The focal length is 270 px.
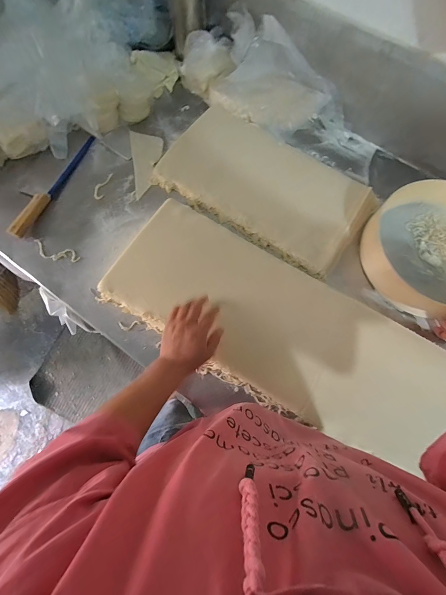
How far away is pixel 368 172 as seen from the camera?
0.68 m

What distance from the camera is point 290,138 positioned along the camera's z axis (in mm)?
683

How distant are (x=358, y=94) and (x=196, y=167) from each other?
0.42 metres

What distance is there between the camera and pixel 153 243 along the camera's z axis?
0.61 metres

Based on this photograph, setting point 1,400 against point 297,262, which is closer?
point 297,262

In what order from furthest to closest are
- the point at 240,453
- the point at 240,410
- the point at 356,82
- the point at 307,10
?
the point at 356,82, the point at 307,10, the point at 240,410, the point at 240,453

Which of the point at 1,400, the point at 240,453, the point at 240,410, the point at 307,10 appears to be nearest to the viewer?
the point at 240,453

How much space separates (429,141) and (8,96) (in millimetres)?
933

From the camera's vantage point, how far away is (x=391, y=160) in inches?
27.13

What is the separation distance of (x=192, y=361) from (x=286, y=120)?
0.62 m

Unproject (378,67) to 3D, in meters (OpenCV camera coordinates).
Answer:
(0.335, -0.497, 0.589)

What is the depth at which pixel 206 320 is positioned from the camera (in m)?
0.49

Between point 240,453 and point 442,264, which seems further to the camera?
point 442,264

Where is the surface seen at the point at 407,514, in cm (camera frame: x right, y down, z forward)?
(15.4, 18.1, 22.8)

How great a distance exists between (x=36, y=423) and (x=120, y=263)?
3.348ft

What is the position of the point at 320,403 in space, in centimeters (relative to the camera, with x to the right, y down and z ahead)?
(17.9, 19.4, 50.2)

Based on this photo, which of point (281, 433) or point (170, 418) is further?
point (170, 418)

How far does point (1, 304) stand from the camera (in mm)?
1223

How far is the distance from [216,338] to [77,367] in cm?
101.2

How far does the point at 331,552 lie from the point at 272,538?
0.129 ft

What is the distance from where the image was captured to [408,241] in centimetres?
62.1

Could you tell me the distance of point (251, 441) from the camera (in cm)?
33.9

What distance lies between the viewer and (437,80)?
53.9 cm
